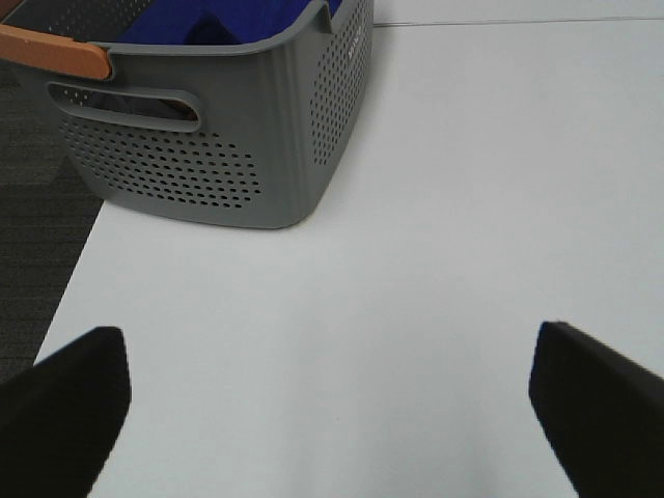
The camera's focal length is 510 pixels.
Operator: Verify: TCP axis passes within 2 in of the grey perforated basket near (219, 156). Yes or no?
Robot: no
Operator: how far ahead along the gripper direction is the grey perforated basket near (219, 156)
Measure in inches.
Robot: 11.3 in ahead.
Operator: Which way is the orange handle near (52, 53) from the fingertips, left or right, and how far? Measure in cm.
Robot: Around 17.6 cm left.
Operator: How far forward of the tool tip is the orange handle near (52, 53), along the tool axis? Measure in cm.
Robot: 25.3 cm or so.
